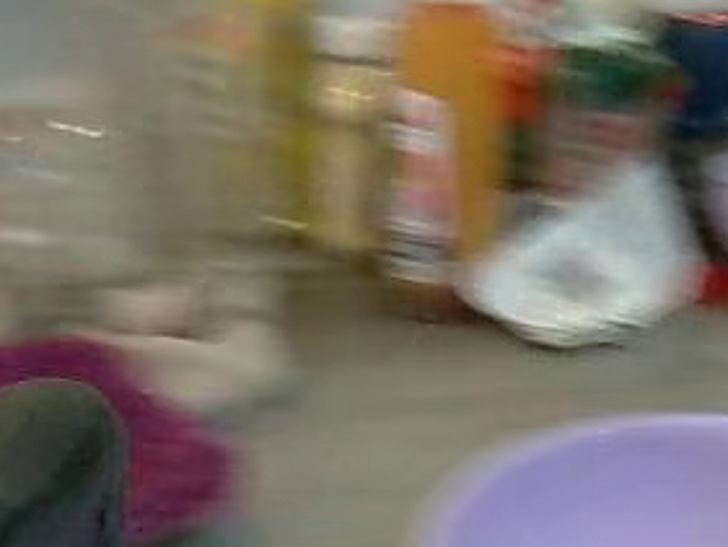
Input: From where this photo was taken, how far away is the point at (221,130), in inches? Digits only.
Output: 22.5
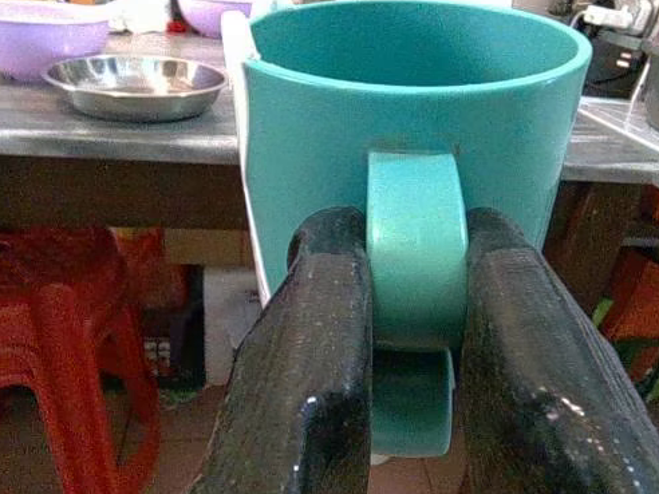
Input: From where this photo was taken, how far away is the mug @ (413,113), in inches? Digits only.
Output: 3.4
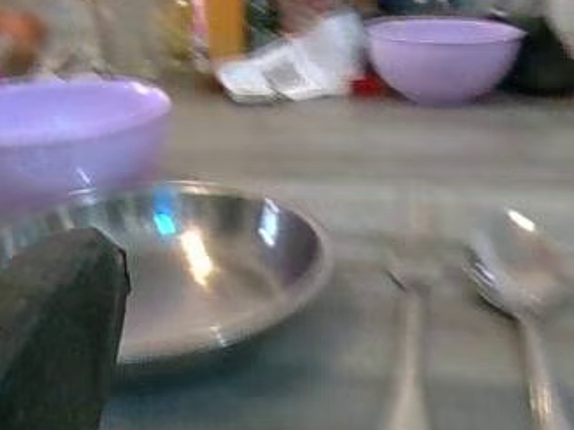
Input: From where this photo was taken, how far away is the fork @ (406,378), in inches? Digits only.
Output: 10.3
